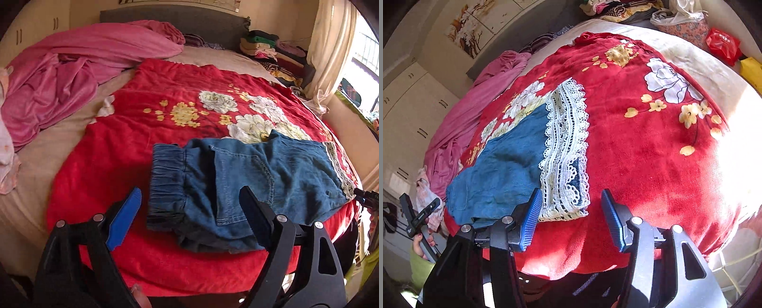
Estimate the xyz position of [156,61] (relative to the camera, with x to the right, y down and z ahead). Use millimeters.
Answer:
(-147, -402, 556)

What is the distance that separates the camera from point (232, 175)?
0.545ft

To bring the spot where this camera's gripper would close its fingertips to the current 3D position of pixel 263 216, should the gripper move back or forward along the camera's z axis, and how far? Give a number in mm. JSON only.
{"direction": "back", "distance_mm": 61}

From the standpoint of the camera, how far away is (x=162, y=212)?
13.1cm

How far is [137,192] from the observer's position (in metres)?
0.10

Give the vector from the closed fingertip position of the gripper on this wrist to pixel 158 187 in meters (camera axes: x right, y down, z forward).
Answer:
(-0.032, 0.002, 0.015)

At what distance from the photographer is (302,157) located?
0.787 ft

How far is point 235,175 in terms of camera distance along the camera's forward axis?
6.64 inches

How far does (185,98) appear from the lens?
1.158ft

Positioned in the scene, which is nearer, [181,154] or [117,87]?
[181,154]

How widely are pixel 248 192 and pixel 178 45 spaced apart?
1144mm

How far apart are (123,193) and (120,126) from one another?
0.480 ft

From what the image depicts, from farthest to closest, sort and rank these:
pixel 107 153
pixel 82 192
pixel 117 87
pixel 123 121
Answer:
pixel 117 87 → pixel 123 121 → pixel 107 153 → pixel 82 192

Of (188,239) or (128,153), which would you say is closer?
(188,239)

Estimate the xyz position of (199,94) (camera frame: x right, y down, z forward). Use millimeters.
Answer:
(27, -153, 370)

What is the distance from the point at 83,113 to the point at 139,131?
19.9 cm

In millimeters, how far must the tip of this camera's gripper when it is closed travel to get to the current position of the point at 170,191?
23

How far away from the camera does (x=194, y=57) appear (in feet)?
2.89

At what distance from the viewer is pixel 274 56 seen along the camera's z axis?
130.2 centimetres

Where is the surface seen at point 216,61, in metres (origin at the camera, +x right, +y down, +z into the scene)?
(0.193, -0.648, 0.894)

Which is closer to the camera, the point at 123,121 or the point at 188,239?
the point at 188,239

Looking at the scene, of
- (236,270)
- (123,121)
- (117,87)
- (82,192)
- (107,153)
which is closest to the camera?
(236,270)

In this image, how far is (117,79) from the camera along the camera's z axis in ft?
1.57

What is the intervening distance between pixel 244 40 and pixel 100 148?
222.0cm

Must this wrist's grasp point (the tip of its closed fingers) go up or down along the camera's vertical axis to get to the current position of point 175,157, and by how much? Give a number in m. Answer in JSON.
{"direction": "up", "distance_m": 0.028}

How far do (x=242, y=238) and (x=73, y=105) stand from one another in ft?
1.57

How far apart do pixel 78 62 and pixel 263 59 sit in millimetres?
1827
